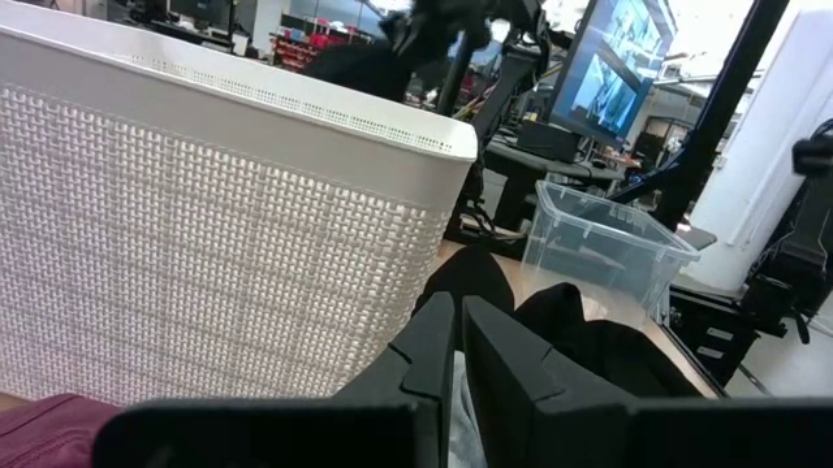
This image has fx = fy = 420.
L/R offset to the maroon cloth seen at x=50, y=428 from the tips in inches?
=> left 8.1
Would a move to the left bring the gripper in line with the black cloth seen at x=605, y=346? (yes/no)
=> No
What is the depth gap between the gripper fingertips and the black cloth seen at x=605, y=346, along the approach direction only in inches? Digits only.
=> 10.8
how far forward must the claw go to be level with the maroon cloth seen at x=50, y=428
Answer in inches. Digits only.
=> 2.9
